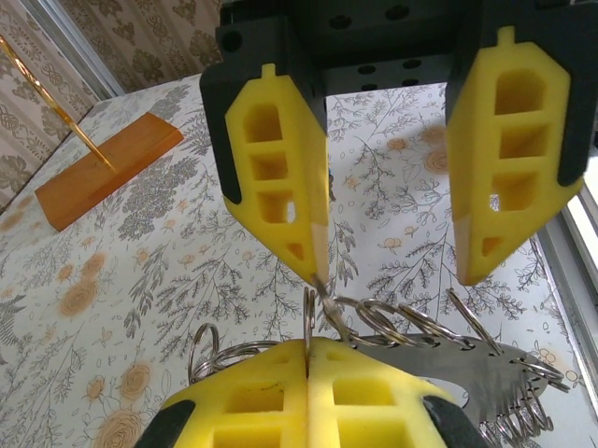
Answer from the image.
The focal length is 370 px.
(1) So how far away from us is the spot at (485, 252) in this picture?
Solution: around 9.8 cm
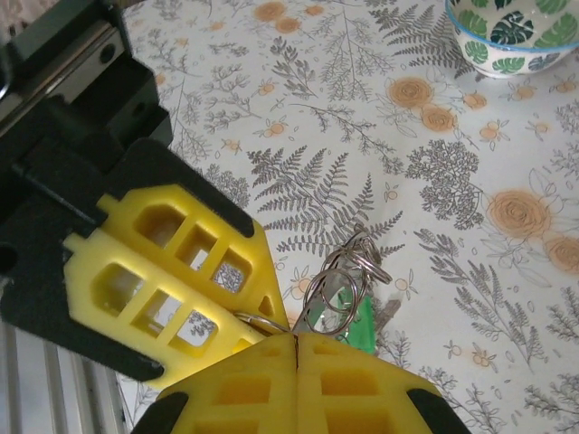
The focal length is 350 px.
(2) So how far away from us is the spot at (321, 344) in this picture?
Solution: around 8.2 cm
